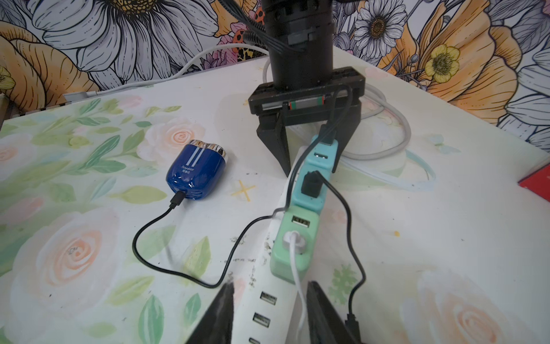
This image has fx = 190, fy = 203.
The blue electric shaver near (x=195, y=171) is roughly 5 cm across.
